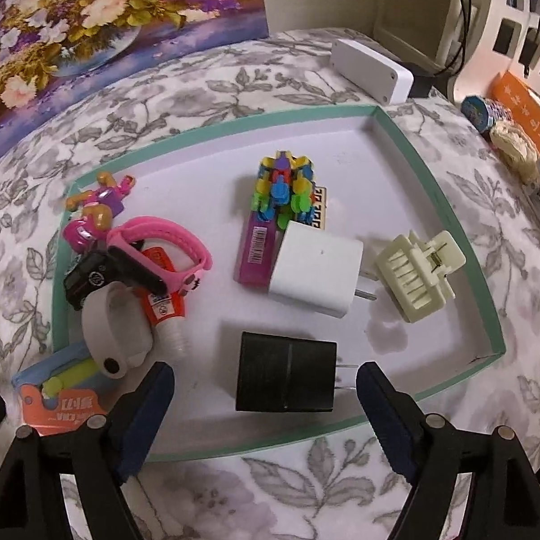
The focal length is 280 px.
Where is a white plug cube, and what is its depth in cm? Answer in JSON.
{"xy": [316, 271], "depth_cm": 13.4}
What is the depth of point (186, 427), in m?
0.156
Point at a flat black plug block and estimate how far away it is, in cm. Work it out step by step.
Pixel: (285, 372)
Edges: (238, 371), (335, 380)
Apparent size = √((335 - 238)² + (380 - 371)²) = 97 px
Actual size ≈ 5.0 cm
Distance = focal length · actual size / apparent size = 280 · 5.0 / 97 = 14.4 cm
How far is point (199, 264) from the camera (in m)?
0.168
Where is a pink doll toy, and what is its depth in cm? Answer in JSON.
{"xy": [92, 215], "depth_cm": 17.2}
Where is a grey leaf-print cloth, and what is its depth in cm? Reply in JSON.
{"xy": [220, 500], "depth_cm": 13.9}
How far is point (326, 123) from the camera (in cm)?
21.1
